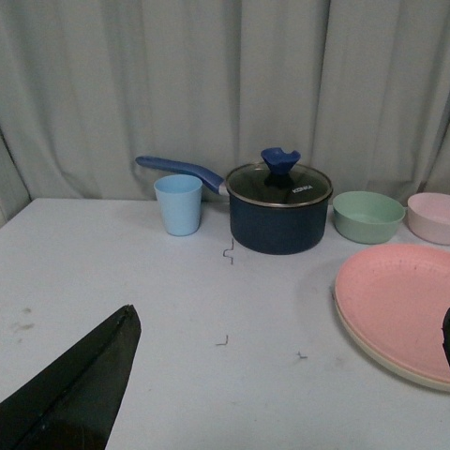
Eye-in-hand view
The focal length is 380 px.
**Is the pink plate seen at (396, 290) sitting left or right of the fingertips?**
Right

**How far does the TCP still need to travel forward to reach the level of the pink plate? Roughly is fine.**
Approximately 32 cm

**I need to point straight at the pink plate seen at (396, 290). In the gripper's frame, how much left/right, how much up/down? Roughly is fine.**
Right by 19 cm, down by 25 cm

